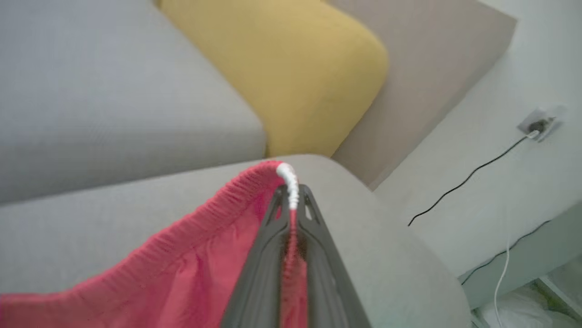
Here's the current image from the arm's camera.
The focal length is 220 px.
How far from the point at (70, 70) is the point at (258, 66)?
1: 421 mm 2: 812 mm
1
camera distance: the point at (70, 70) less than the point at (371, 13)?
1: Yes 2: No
1
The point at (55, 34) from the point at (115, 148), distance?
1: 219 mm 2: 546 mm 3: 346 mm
3
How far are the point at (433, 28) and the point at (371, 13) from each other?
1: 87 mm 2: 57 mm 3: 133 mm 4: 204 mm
4
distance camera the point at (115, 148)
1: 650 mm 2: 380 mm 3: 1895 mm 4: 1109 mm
2
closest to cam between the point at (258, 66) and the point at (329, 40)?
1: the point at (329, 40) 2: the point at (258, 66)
1
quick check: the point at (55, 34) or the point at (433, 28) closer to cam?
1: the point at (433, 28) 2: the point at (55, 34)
2
